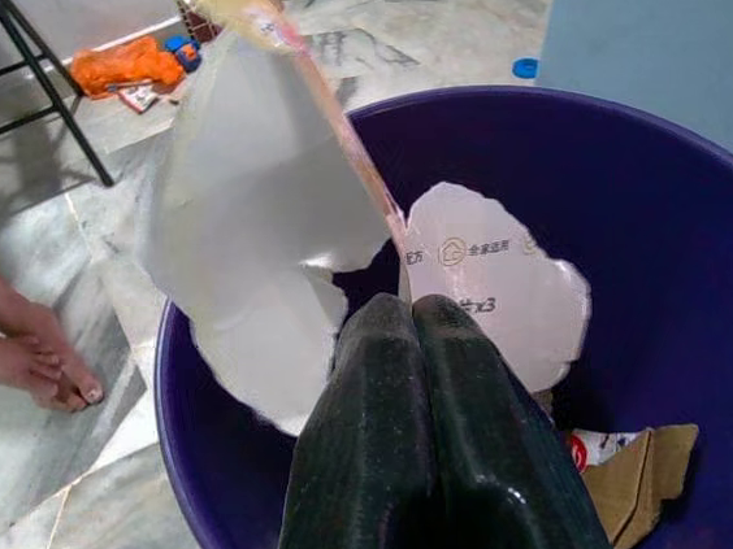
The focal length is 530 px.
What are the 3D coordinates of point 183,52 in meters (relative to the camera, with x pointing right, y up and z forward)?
(-0.479, 0.582, 1.370)

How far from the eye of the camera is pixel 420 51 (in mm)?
1332

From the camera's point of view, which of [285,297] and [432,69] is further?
[432,69]

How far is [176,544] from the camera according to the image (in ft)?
2.29

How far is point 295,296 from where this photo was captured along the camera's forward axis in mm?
159

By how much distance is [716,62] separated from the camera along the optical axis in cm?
30.5

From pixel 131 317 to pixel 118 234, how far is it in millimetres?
235

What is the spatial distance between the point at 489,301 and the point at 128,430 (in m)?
0.80

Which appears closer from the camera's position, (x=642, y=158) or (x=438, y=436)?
(x=438, y=436)

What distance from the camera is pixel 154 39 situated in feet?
4.56

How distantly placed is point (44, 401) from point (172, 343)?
754 millimetres

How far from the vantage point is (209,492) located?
20.0 cm

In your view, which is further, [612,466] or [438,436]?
[612,466]

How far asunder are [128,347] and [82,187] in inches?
19.46

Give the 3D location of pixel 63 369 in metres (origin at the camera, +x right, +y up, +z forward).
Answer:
(-0.493, -0.154, 0.842)

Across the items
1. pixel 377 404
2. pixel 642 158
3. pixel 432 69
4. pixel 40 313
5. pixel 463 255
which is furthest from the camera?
pixel 432 69

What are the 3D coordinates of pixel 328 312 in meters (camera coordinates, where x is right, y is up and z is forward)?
(-0.012, -0.011, 0.159)

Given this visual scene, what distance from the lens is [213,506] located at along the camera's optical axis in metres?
0.20

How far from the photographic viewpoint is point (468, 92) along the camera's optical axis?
0.27 meters

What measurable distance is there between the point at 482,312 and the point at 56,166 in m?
1.35

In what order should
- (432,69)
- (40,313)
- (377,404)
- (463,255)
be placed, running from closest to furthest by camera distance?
(377,404) → (463,255) → (40,313) → (432,69)

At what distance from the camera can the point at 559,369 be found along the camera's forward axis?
0.16m

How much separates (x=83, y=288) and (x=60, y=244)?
151 mm
